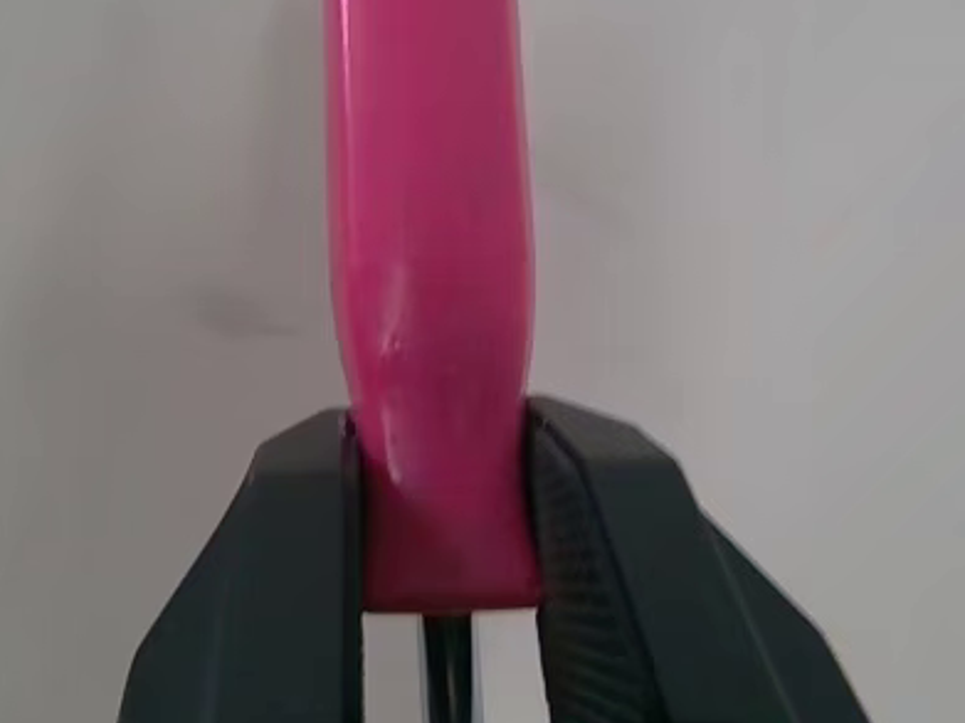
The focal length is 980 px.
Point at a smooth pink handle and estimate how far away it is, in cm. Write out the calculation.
Pixel: (428, 191)
Edge pixels: (328, 206), (525, 198)
Apparent size = √((525 − 328)² + (206 − 198)²) = 197 px
True size ≈ 1.9 cm
Distance = focal length × true size ÷ apparent size = 980 × 1.9 ÷ 197 = 9.5 cm
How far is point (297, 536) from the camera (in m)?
0.071
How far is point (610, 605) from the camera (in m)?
0.065
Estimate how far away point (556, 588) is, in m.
0.080
